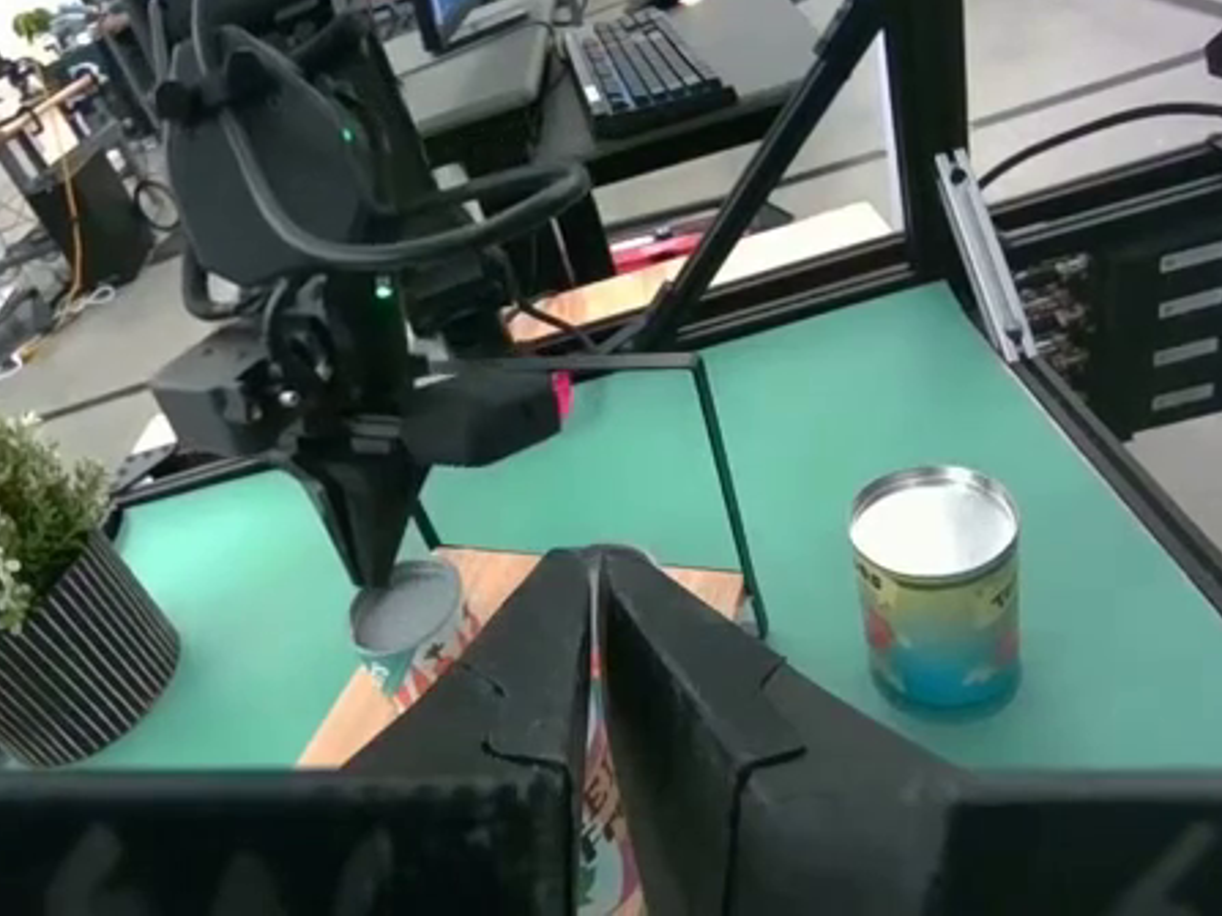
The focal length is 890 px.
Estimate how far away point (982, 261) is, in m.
0.590
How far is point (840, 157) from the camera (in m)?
2.651
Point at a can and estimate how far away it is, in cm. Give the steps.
Position in the image: (930, 518)
Edges: (934, 468), (934, 706)
Size in the image = 706 - 468 = 238 px
Physical size: about 10.7 cm
Distance = focal length * physical size / size in the image = 890 * 10.7 / 238 = 40.0 cm
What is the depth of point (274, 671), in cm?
57.9
